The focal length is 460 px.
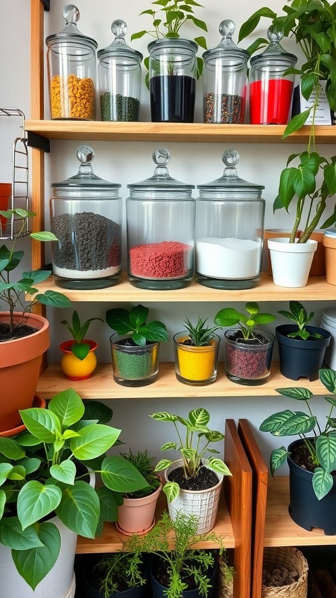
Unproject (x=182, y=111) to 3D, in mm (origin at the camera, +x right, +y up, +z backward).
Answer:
(36, 465, -1148)

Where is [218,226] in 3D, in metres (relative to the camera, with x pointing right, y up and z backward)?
(0.14, 0.21, -1.31)

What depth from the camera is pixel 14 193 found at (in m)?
1.26

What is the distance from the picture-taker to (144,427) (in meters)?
1.54

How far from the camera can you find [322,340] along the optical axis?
4.21 feet

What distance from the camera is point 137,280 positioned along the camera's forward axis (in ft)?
4.00

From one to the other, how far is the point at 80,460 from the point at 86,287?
1.39 feet

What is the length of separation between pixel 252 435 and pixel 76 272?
0.73 m

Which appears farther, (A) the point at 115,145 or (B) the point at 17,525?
(A) the point at 115,145

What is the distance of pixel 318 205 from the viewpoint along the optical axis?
1308 mm

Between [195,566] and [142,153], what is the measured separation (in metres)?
1.19

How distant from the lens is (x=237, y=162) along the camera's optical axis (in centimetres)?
122

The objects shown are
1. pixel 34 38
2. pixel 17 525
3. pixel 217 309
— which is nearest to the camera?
pixel 17 525

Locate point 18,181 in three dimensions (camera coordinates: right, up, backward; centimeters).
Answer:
(-41, 32, -128)

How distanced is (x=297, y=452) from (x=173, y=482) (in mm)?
404

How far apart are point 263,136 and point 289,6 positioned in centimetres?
44

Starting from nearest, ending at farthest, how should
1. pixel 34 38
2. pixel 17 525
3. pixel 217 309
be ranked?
pixel 17 525 → pixel 34 38 → pixel 217 309

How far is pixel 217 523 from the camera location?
1356mm

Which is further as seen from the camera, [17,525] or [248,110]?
[248,110]

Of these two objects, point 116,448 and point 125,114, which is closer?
point 125,114

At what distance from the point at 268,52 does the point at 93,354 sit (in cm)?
92

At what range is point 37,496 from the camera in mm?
921

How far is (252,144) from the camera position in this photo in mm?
1380
